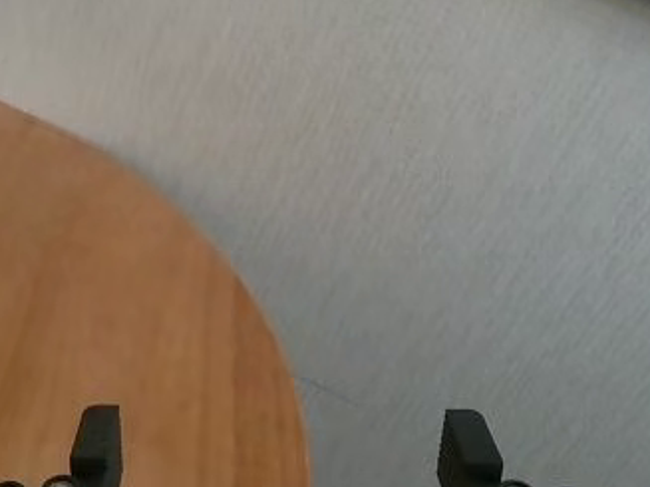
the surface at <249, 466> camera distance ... 35.8 centimetres
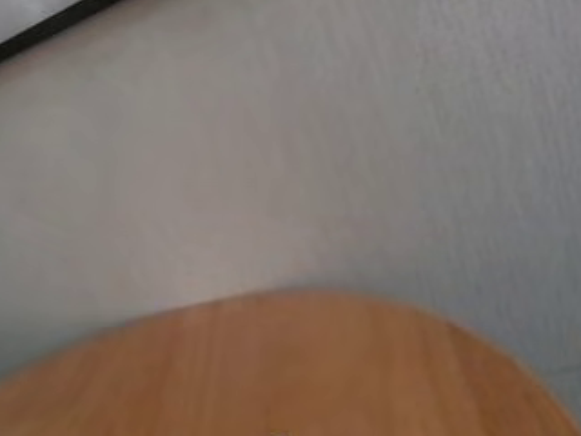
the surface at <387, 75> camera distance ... 47.6 centimetres
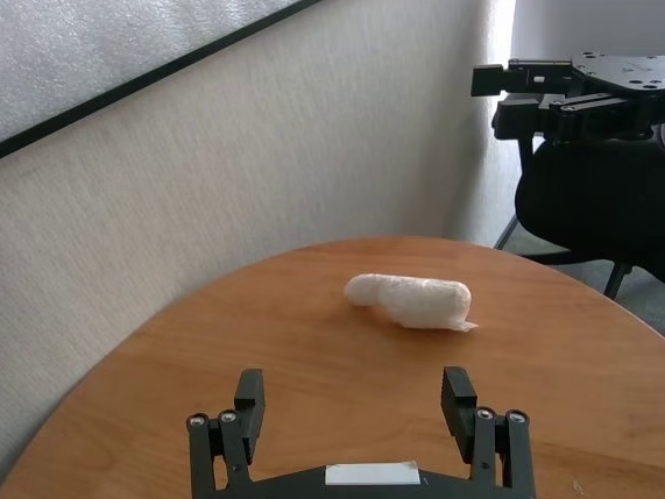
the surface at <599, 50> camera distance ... 108.9 centimetres
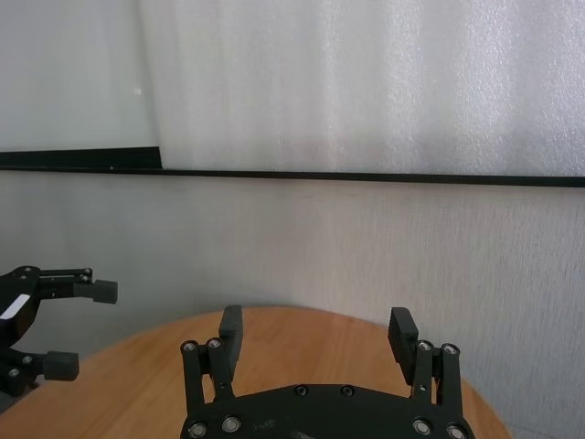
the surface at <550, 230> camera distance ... 42.7 centimetres
